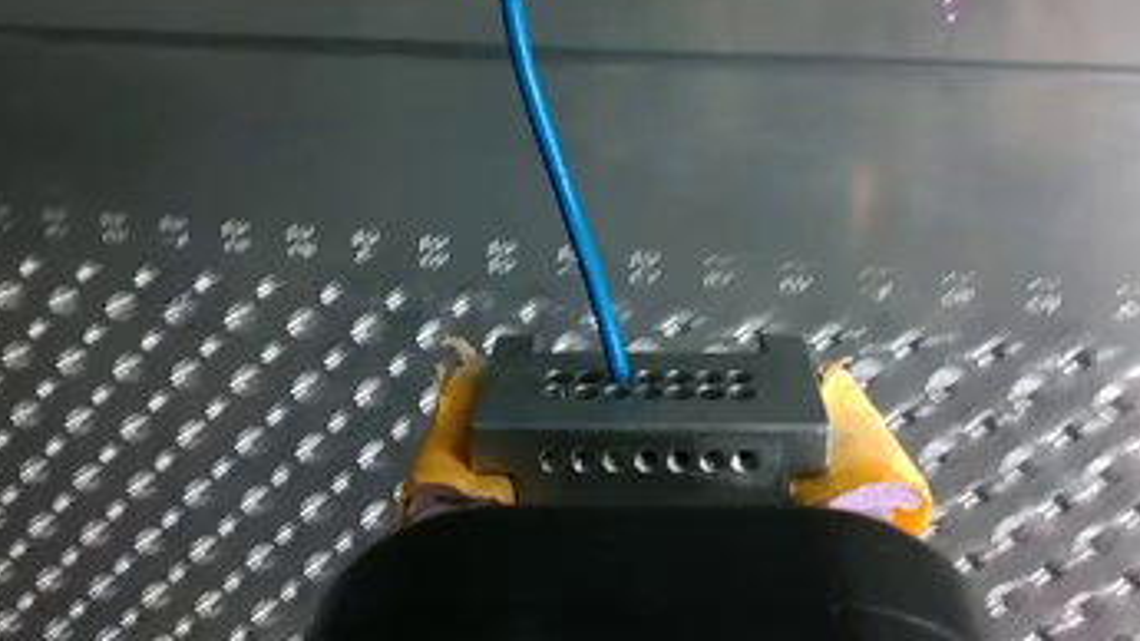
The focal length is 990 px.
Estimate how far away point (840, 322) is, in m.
0.257
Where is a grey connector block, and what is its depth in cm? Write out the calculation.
Location: (649, 401)
Opposite edges: (470, 419), (824, 419)
Size in the image = 824 − 470 = 354 px
Actual size ≈ 4.2 cm
Depth = focal length × actual size / size in the image = 990 × 4.2 / 354 = 11.7 cm
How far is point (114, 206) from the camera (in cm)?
29.3
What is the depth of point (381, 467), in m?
0.297
